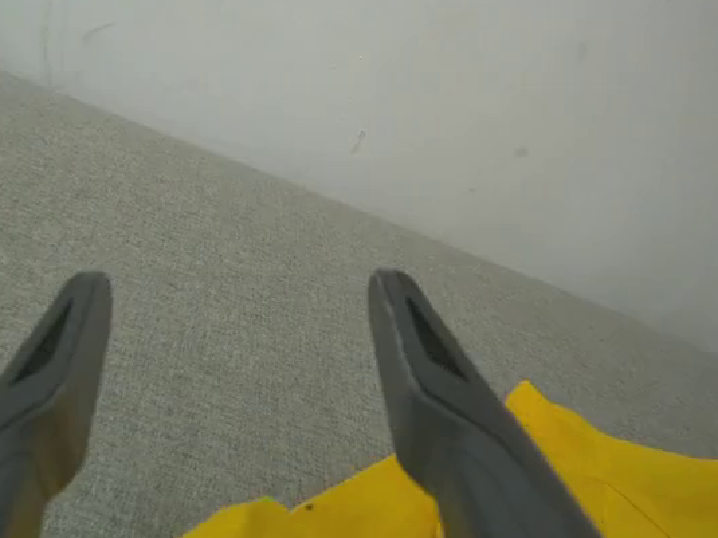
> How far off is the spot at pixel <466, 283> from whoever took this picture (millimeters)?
401 millimeters, roughly.
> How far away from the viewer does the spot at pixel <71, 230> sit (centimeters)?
Roughly 26.4 centimeters.
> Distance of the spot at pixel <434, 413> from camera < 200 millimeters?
yep
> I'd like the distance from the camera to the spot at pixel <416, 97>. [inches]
It's roughly 20.7 inches from the lens.
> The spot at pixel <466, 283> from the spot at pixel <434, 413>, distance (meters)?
I'd say 0.321 meters.
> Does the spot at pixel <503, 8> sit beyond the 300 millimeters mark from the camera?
yep
